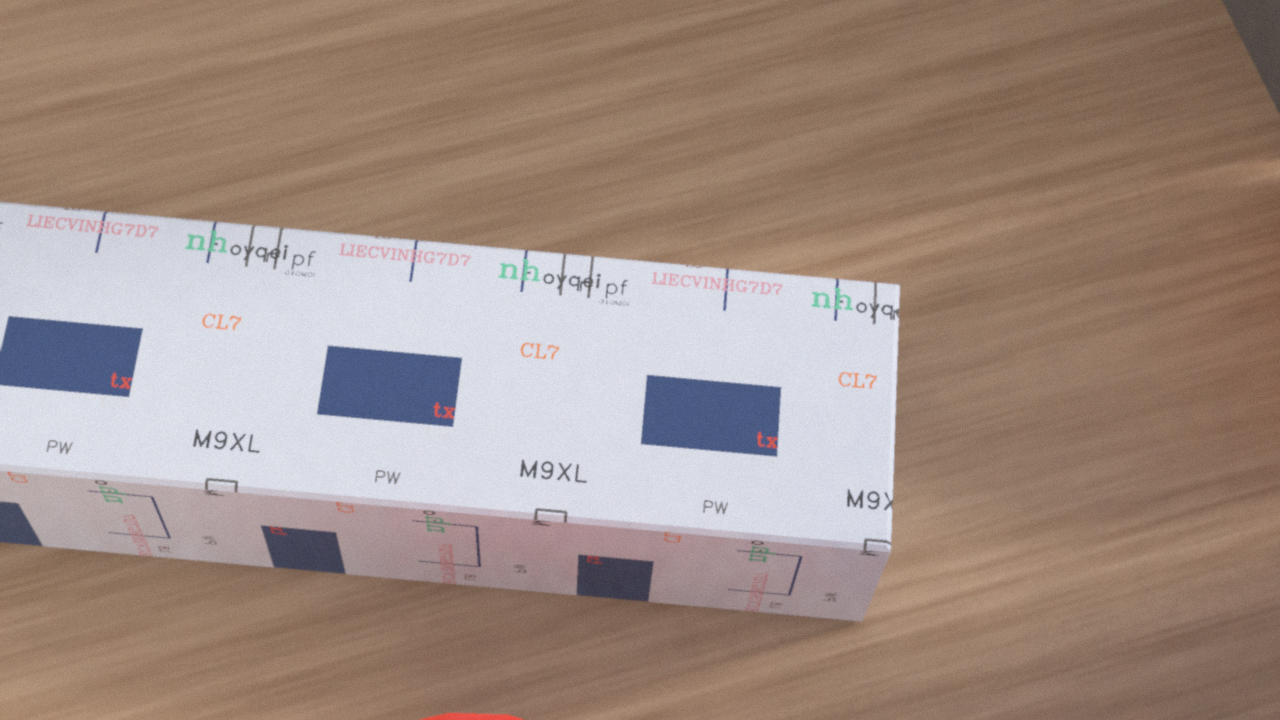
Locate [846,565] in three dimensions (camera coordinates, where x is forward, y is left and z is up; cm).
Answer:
(34.2, -3.2, -3.2)

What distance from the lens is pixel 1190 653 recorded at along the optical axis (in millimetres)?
366

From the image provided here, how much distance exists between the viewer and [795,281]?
354 mm

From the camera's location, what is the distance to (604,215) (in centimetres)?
39.8

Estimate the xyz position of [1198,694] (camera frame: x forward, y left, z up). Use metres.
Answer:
(0.363, -0.093, -0.056)

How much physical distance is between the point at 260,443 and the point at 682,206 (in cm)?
9.9

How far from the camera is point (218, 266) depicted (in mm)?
351

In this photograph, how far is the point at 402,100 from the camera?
16.00 inches

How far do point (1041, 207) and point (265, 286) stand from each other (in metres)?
0.145

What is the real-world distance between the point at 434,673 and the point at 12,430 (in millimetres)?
78

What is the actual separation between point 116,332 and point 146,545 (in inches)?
1.50

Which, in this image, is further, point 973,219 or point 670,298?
point 973,219

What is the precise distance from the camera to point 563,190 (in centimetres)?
39.9

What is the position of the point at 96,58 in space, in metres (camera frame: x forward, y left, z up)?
(0.408, 0.102, 0.056)

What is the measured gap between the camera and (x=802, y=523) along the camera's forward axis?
13.23 inches

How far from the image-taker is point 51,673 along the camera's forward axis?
356 mm

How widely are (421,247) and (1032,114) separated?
4.99 inches

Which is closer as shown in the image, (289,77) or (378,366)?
(378,366)

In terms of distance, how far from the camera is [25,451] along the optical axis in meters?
0.336

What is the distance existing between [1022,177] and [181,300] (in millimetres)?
157

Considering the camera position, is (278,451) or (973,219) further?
(973,219)
